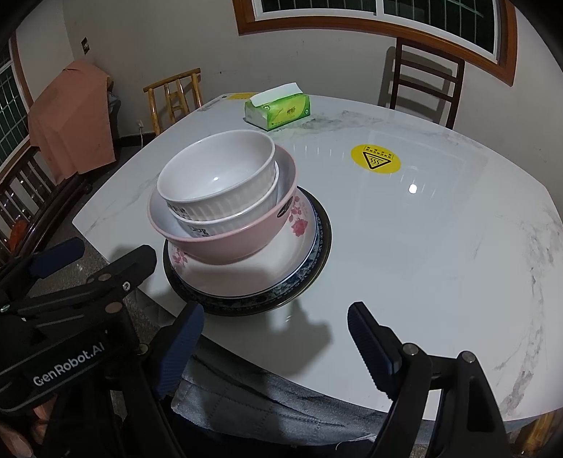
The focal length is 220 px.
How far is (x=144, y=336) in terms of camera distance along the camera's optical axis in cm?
74.3

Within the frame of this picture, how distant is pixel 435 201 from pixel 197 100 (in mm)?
1409

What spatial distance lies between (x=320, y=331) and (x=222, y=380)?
0.415ft

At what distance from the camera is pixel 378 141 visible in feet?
1.372

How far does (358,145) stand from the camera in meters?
0.409

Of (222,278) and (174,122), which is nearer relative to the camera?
(222,278)

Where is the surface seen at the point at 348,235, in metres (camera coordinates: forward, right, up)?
(0.272, 0.084, -0.007)

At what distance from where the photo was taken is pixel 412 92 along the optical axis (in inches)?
33.69

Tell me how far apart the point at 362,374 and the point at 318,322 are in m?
0.071

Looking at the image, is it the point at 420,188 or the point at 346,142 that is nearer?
the point at 420,188

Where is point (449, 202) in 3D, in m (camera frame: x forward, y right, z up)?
(0.296, 0.283, 0.049)

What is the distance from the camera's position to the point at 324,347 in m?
0.191

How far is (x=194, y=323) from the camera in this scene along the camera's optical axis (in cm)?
9.4

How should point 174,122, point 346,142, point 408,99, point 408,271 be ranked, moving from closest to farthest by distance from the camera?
point 408,271 < point 346,142 < point 408,99 < point 174,122

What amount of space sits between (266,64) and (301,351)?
53.95 inches

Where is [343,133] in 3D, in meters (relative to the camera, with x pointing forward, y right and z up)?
(0.441, 0.136, 0.208)

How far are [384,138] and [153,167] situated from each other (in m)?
0.526

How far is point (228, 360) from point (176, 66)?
1.790m

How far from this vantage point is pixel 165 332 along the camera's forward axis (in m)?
0.078

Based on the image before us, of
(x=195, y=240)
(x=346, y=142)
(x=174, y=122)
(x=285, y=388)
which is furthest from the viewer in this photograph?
(x=174, y=122)

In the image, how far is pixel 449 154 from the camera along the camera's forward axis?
0.391m

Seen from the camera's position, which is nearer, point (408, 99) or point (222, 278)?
point (222, 278)

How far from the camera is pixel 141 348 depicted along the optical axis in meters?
0.065
